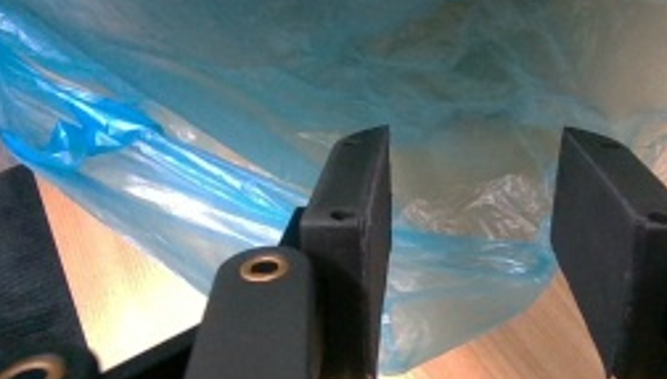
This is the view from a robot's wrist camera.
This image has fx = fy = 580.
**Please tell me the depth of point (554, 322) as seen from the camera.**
22cm from the camera.

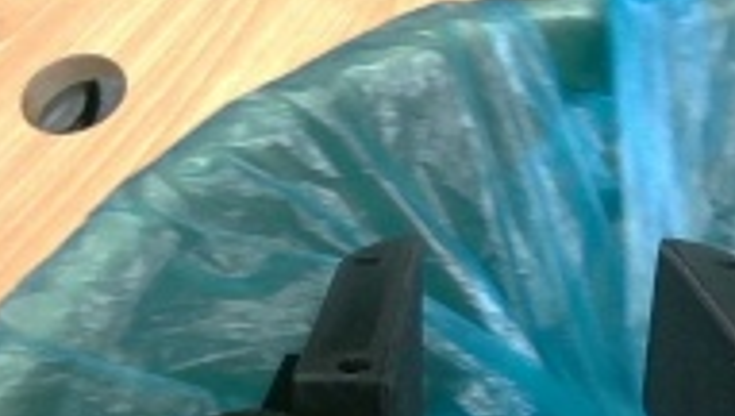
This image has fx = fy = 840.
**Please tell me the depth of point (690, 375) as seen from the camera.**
9cm from the camera.

